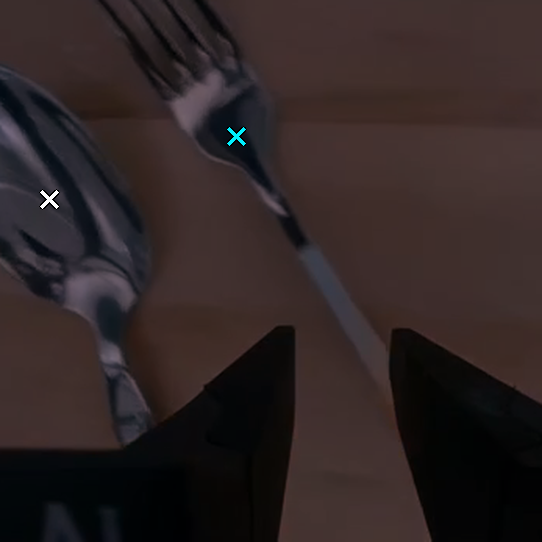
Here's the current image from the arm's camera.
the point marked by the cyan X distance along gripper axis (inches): 1
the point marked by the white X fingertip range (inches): 3
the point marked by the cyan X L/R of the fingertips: left
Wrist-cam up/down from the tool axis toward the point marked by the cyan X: up
